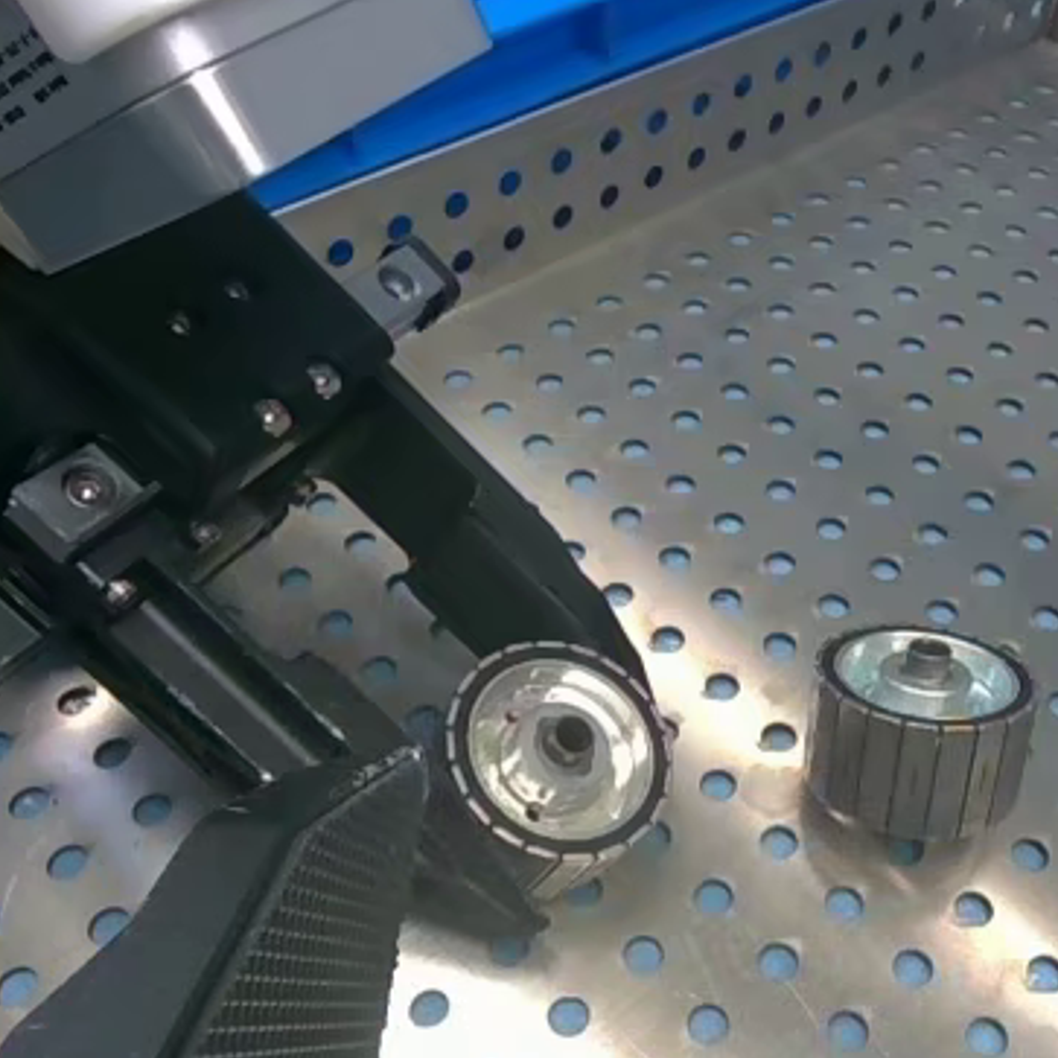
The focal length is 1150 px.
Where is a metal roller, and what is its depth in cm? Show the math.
Pixel: (919, 735)
Endpoints: (810, 720), (1027, 746)
Apparent size = √((1027 − 810)² + (746 − 720)²) = 219 px
Real size ≈ 3.6 cm
Distance = focal length × real size / apparent size = 1150 × 3.6 / 219 = 18.9 cm
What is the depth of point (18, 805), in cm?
20.3
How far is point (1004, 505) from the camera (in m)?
0.266
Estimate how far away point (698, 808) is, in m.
0.209
